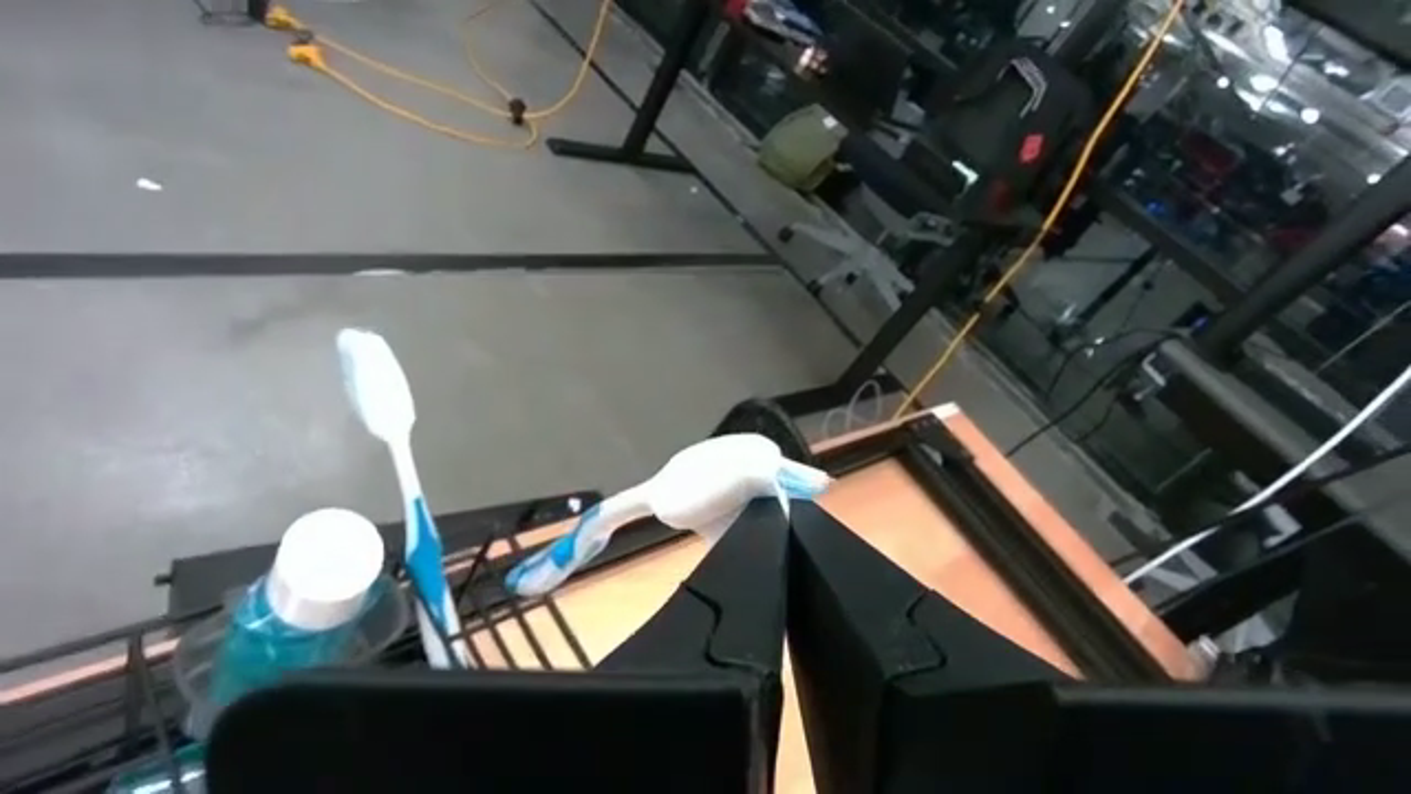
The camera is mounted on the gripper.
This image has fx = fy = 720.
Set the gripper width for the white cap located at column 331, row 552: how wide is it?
around 0.021 metres
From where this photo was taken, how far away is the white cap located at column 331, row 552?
around 0.167 metres
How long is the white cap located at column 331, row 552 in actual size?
around 0.030 metres
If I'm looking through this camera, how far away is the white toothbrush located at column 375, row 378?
around 0.186 metres
